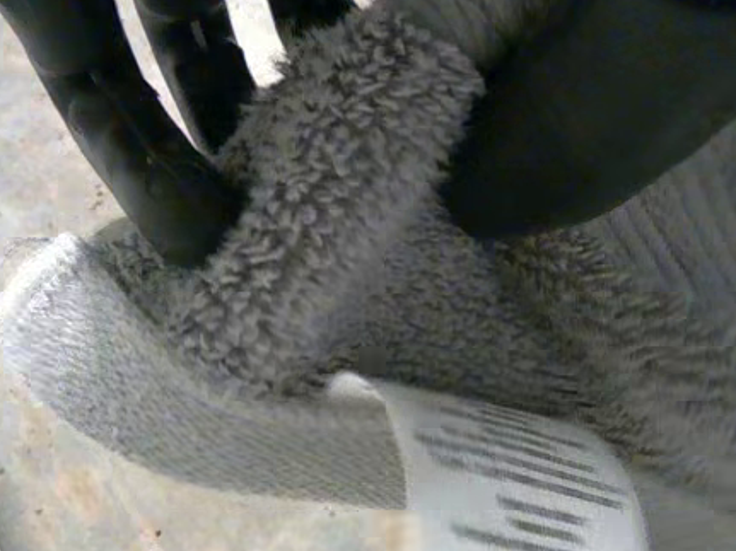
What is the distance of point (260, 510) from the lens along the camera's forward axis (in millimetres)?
535

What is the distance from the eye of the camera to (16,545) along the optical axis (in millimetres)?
554

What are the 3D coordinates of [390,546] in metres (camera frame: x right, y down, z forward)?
(0.017, 0.207, 0.511)

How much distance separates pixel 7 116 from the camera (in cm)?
71.3

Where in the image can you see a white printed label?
(523, 539)

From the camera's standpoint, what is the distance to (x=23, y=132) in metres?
0.705

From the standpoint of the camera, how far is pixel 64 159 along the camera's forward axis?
0.686 metres

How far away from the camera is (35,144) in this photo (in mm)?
698

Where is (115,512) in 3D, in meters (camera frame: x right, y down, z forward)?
(-0.206, 0.194, 0.552)

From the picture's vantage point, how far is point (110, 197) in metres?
0.661

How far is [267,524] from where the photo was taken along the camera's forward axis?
53.0 cm
